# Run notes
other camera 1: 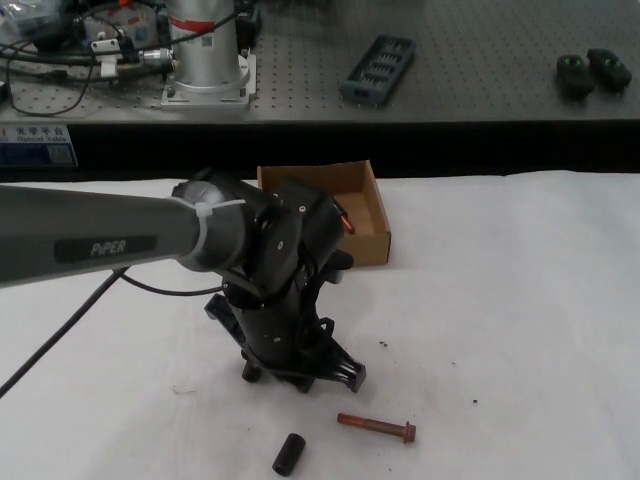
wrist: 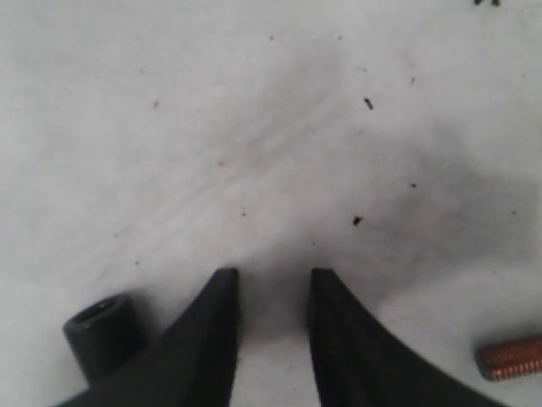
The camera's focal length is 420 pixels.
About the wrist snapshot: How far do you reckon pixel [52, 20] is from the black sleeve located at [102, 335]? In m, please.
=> About 0.079 m
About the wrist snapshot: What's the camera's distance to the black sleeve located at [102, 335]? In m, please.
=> About 0.106 m
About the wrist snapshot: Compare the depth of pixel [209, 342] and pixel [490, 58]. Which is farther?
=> Pixel [490, 58]
